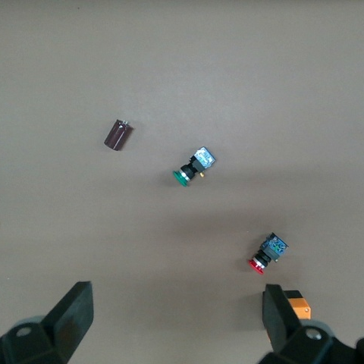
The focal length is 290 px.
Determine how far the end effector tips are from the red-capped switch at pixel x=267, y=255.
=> My estimate: 43.4cm.
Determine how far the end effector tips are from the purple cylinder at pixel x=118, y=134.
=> My estimate: 42.0cm.
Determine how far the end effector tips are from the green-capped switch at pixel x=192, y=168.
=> My estimate: 38.8cm.
